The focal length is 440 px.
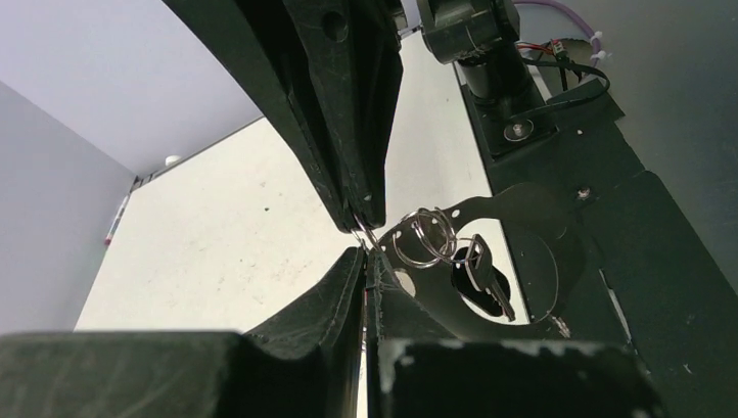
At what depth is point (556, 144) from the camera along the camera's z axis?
422 millimetres

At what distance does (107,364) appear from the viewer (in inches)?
1.30

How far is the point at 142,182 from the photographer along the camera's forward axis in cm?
96.5

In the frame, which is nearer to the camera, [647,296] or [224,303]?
[647,296]

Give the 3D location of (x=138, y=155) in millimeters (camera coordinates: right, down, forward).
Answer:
(-495, -114, 960)

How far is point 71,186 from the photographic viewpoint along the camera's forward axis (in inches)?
33.85

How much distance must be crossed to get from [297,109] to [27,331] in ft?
2.585

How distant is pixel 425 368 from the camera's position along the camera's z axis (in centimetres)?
3.2

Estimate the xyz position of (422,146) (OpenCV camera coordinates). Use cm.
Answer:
(6.5, -7.5, 52.9)

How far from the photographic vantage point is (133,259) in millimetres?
759

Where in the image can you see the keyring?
[372,240]

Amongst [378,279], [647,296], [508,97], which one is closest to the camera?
[378,279]

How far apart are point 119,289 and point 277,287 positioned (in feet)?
1.187

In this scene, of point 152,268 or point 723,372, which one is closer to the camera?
point 723,372

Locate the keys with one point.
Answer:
(483, 277)

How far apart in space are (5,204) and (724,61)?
3.263ft

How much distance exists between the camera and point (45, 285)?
0.755 metres

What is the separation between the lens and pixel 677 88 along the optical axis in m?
0.389

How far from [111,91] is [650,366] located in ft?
3.054
